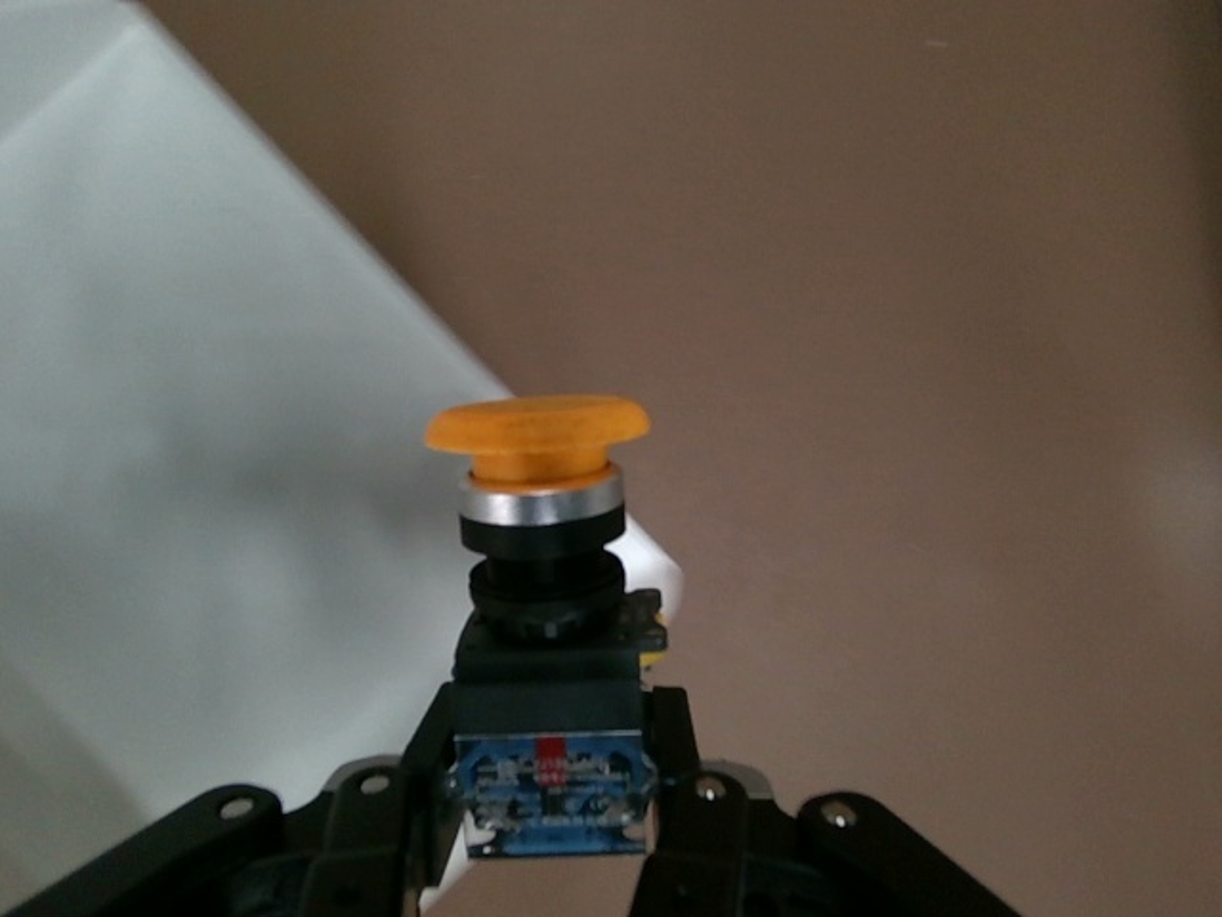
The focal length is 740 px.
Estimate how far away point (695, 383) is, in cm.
38.2
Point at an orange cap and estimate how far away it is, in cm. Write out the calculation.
Location: (548, 440)
Edges: (426, 441), (629, 441)
Apparent span = 629 - 426 = 203 px
True span ~ 3.7 cm
Distance from the camera = focal length * true span / apparent span = 740 * 3.7 / 203 = 13.5 cm
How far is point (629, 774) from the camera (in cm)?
12.8
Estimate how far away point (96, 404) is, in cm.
23.6
